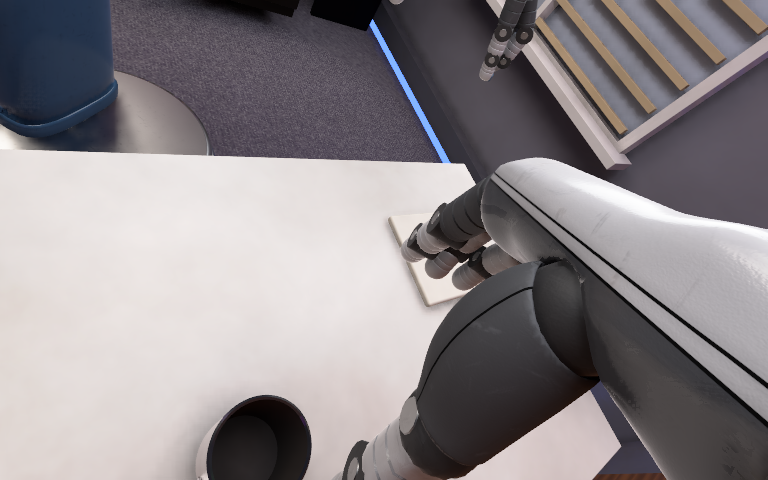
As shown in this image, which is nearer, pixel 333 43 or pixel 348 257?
pixel 348 257

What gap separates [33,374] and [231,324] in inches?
7.11

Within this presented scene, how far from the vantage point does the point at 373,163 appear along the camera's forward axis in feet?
2.448

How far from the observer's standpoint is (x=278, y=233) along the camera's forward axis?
1.816 ft

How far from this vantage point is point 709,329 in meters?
0.065

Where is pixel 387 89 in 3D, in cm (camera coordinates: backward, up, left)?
(-240.1, 99.1, -2.3)

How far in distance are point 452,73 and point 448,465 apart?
2.484 m

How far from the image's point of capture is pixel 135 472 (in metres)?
0.347

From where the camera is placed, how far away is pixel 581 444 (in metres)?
0.649

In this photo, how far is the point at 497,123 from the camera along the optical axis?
2081 mm

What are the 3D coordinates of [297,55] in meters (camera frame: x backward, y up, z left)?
(-2.095, 1.060, 0.497)

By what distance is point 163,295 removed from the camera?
1.422 feet

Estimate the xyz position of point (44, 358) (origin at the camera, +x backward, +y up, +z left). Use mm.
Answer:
(-354, -115, 330)

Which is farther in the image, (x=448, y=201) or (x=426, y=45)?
(x=426, y=45)

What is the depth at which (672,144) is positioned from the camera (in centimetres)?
146.4

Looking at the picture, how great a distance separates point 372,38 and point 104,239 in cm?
266.4

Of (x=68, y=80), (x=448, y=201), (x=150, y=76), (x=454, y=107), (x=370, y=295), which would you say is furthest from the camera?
(x=454, y=107)

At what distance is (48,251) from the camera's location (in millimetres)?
399

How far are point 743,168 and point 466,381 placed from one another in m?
1.776

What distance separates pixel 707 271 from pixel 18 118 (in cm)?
123.5

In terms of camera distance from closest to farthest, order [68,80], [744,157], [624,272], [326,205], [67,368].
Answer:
1. [624,272]
2. [67,368]
3. [326,205]
4. [68,80]
5. [744,157]

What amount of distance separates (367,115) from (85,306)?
194.4 centimetres

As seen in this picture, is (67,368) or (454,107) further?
(454,107)
